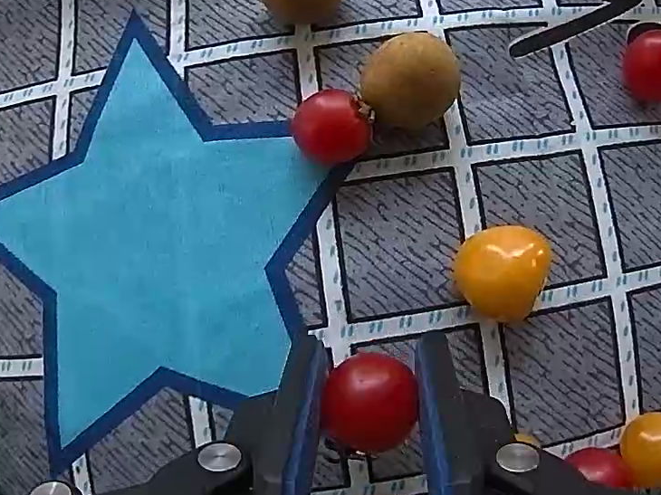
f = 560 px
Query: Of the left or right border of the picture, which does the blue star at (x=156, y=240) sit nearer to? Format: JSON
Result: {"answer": "left"}
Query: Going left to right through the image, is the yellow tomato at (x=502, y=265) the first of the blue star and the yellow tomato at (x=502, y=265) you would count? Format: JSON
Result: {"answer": "no"}
